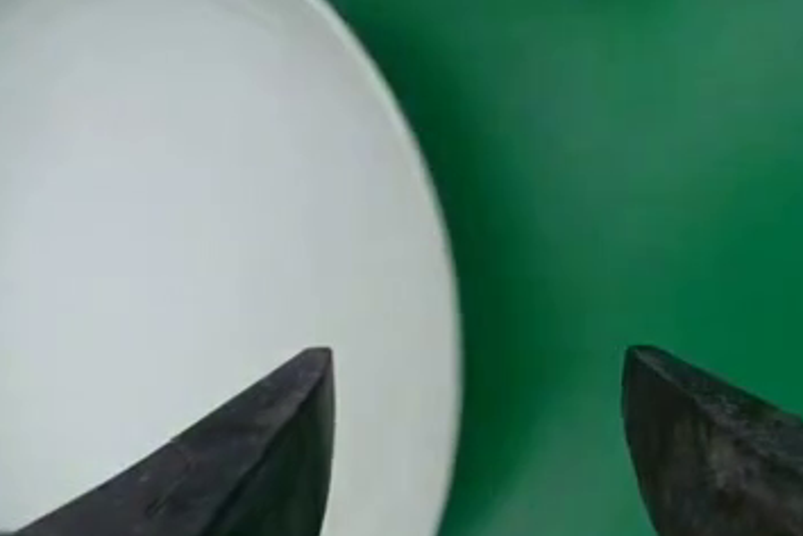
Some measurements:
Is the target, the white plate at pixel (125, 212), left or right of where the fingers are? left
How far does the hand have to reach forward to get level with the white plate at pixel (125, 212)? 3.5 inches
